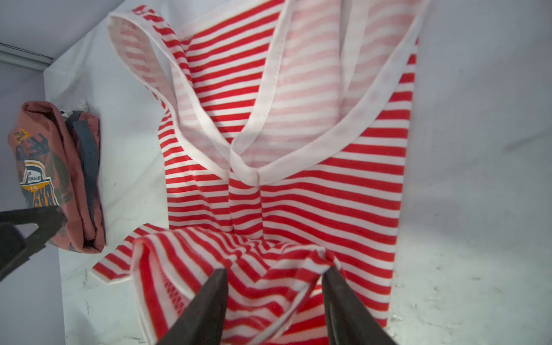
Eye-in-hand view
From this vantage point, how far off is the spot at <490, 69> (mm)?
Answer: ~90 millimeters
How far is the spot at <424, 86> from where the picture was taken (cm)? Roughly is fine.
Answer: ~10 centimeters
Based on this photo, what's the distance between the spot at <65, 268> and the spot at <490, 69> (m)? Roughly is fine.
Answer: ~0.73 meters
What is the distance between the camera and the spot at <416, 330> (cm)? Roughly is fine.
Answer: ~11 centimeters
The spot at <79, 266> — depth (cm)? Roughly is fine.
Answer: ~40 centimeters
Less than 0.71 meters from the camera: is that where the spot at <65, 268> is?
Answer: yes
